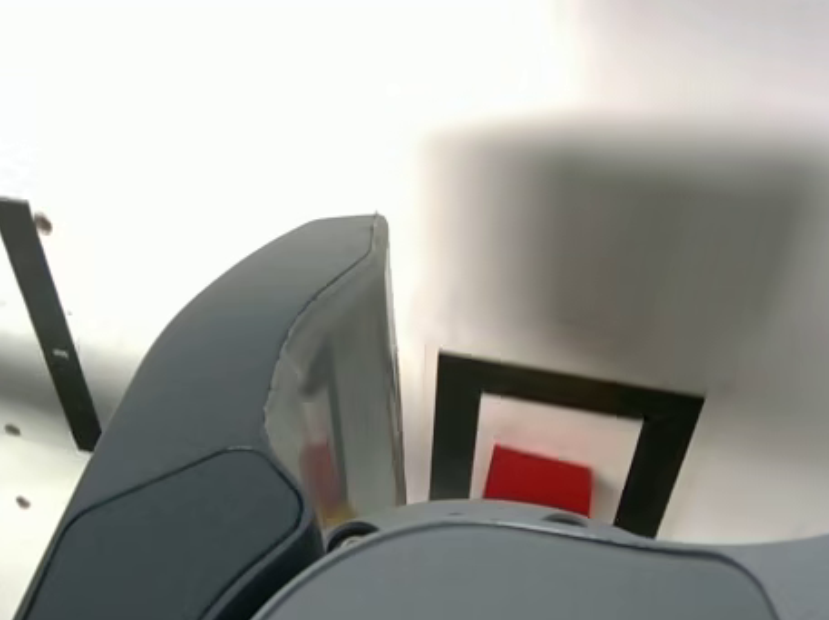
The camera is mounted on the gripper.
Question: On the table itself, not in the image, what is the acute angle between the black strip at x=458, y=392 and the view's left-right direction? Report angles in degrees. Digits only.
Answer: 88

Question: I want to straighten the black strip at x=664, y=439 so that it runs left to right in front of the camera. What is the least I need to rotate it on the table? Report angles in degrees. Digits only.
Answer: 88

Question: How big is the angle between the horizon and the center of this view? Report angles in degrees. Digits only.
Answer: 52

